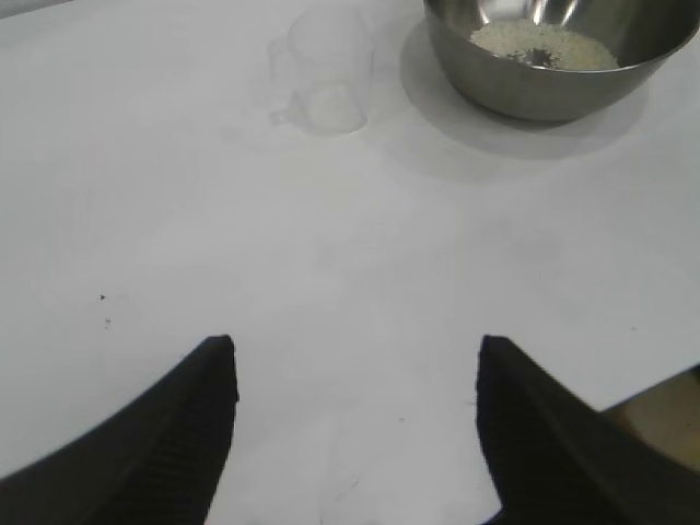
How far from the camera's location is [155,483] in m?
0.077

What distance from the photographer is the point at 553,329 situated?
36.2cm

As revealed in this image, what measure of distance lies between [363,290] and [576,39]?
31.8 cm

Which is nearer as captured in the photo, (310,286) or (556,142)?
(310,286)

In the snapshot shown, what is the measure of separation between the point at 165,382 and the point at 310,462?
0.244 m

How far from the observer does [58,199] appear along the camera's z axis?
0.425 m

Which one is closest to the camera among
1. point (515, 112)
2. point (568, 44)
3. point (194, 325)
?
point (194, 325)

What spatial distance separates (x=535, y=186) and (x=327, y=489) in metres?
0.262

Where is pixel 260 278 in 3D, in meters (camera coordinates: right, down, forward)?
(-0.068, 0.021, 0.386)

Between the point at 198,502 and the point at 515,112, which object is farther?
the point at 515,112

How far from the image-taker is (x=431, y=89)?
1.598 feet

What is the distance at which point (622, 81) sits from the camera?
0.380 meters

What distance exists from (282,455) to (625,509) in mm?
284

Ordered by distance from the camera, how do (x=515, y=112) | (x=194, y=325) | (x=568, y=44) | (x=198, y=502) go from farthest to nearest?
(x=568, y=44) → (x=515, y=112) → (x=194, y=325) → (x=198, y=502)

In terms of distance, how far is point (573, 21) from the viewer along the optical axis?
51.6 centimetres

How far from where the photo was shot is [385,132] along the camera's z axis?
46.1 cm

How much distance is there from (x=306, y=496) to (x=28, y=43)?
47.5 cm

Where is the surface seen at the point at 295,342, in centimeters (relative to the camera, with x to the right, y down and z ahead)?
(-4.1, 6.1, 35.9)

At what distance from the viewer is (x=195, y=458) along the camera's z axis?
95 millimetres

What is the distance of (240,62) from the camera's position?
1.666 feet

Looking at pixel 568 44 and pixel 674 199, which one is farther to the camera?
pixel 568 44

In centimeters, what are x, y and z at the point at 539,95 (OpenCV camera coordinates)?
(12.7, -10.7, 39.7)

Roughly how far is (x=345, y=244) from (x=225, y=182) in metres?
0.111
